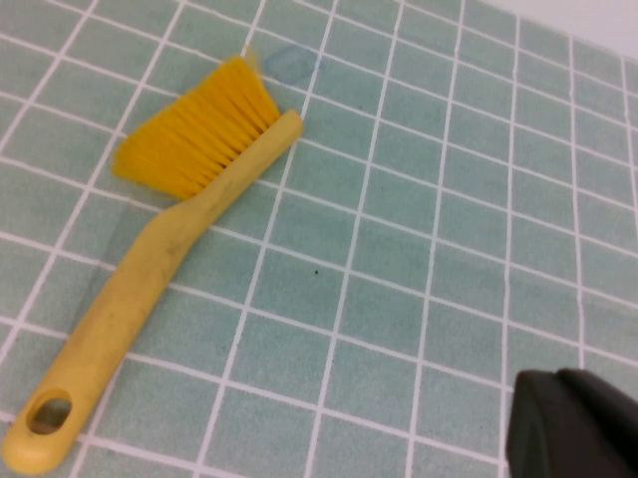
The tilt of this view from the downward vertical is 34°.
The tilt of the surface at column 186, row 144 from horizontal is 6°.
